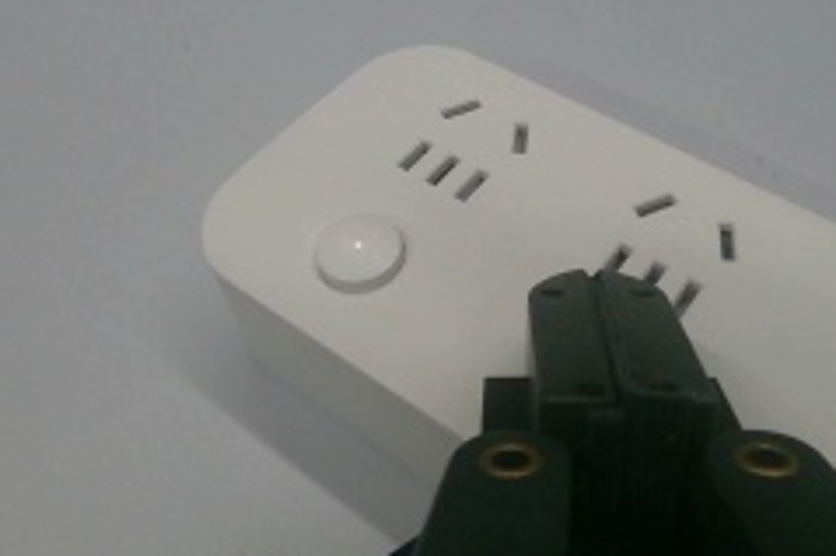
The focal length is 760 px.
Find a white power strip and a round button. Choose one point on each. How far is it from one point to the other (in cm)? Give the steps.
White power strip: at (449, 187), depth ≈ 13.5 cm
Round button: at (362, 246), depth ≈ 12.6 cm
Gap in the image plane ≈ 1.8 cm
Depth gap = 13.5 - 12.6 = 0.9 cm
Distance = √(gap in the image plane² + depth gap²) = √(1.8² + 0.9²) = 2.0 cm
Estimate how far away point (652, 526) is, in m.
0.077
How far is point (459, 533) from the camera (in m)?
0.062
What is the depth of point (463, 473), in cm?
6.9
